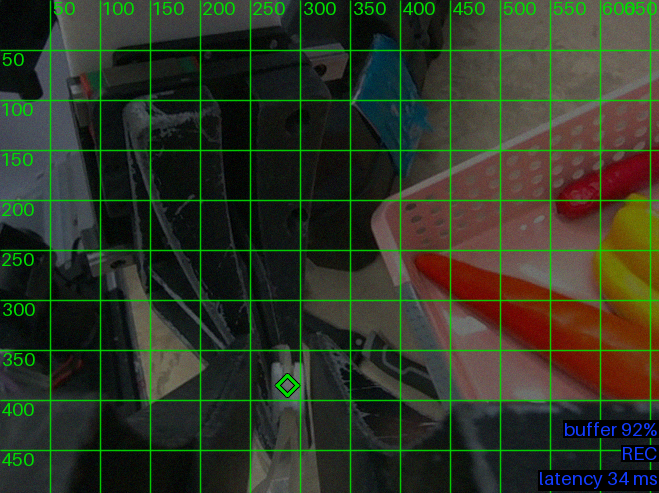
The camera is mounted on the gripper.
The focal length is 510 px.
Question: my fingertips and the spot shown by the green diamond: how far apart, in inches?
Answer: 0.9

